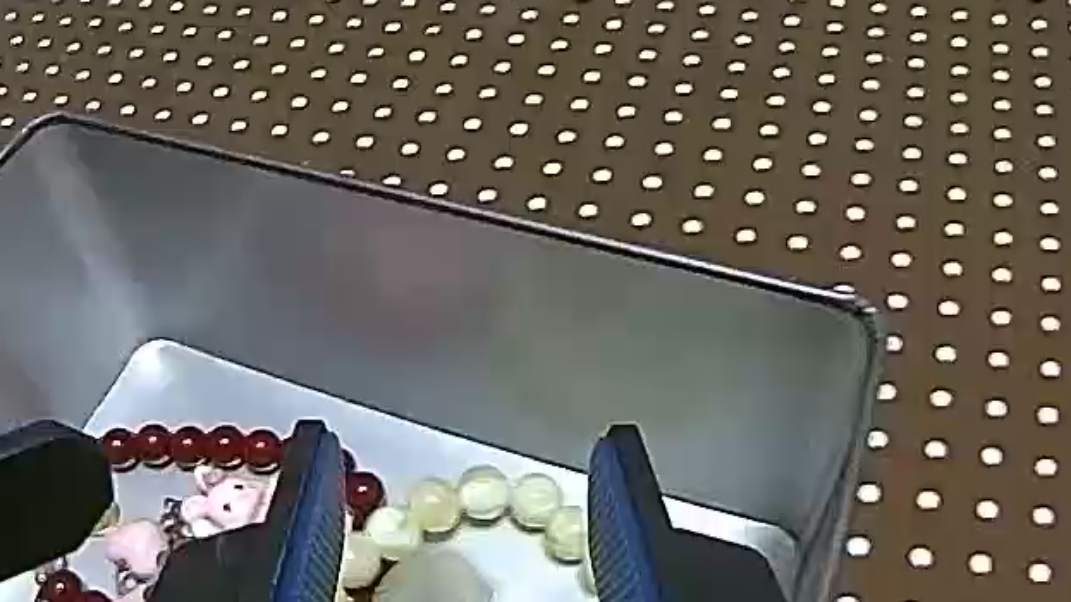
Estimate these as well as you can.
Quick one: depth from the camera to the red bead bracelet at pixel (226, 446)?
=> 19.5 cm
